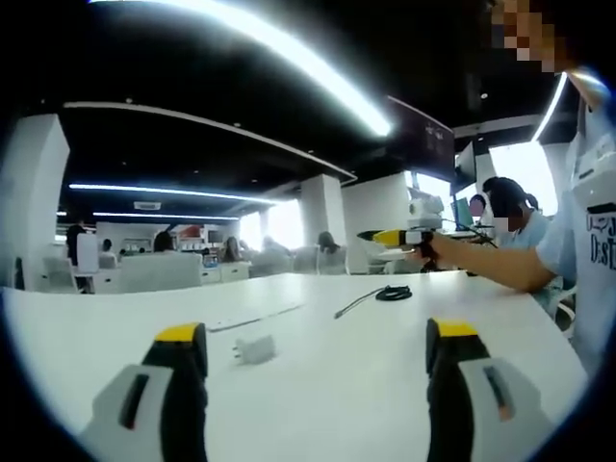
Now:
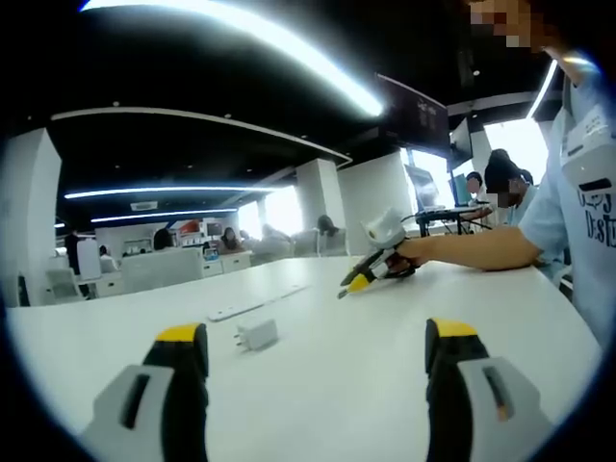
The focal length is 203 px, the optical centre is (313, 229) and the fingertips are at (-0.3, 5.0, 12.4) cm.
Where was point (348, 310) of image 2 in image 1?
[346, 328]
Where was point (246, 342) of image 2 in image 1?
[244, 355]
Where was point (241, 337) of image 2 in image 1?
[239, 349]
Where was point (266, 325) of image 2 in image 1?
[264, 340]
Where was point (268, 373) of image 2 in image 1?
[265, 386]
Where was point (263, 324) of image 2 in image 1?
[261, 339]
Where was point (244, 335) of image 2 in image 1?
[242, 348]
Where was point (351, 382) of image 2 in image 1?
[346, 398]
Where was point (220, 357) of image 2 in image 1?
[218, 368]
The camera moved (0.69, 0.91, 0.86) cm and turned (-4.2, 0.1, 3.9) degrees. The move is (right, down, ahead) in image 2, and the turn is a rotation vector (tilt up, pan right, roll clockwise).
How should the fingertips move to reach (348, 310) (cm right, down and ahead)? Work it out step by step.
Same point in image 1: (346, 328)
Lens distortion: small
Without the rotation = (346, 328) rotated by (4.2, -0.1, -3.9) degrees = (351, 308)
Shift in x = 351 - 348 = 3 px, too small to triangulate
Depth ~ 33.4 cm
Right of the camera ~ 6.3 cm
Down from the camera ~ 14.2 cm
Offset = (right, down, depth) - fingertips = (6.3, 14.2, 33.4) - (-0.3, 5.0, 12.4) = (6.6, 9.2, 21.0) cm
If I closed now, would that point be between the fingertips? no
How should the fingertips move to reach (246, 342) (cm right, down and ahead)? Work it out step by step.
Same point in image 1: (244, 355)
Lens distortion: too large to triangulate
Depth ~ 23.2 cm
Right of the camera ~ -8.9 cm
Down from the camera ~ 15.1 cm
Offset = (right, down, depth) - fingertips = (-8.9, 15.1, 23.2) - (-0.3, 5.0, 12.4) = (-8.6, 10.1, 10.8) cm
If I closed now, would that point be between the fingertips? no
